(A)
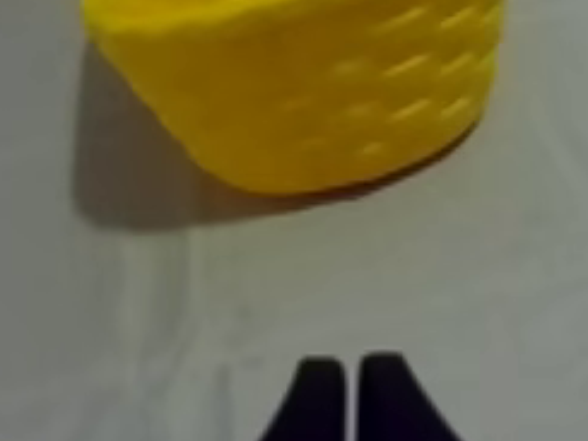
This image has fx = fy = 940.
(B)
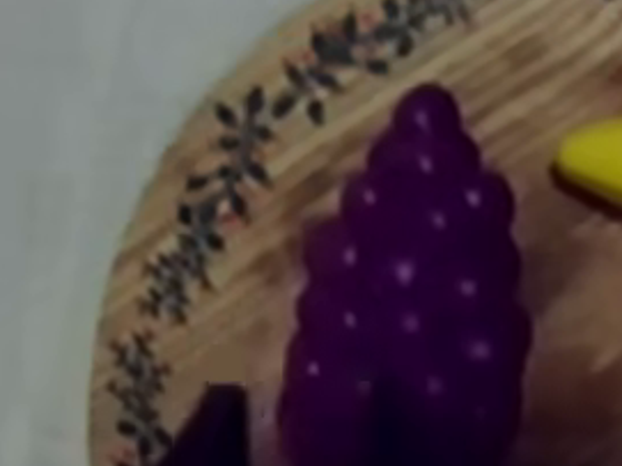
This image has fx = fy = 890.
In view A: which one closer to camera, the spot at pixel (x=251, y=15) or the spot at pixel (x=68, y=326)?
The spot at pixel (x=251, y=15).
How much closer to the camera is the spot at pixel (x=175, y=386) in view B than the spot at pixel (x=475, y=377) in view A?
5.3 centimetres.
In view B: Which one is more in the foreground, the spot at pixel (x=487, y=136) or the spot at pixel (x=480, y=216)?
The spot at pixel (x=480, y=216).
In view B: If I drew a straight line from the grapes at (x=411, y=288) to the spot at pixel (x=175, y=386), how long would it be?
About 9.9 centimetres.
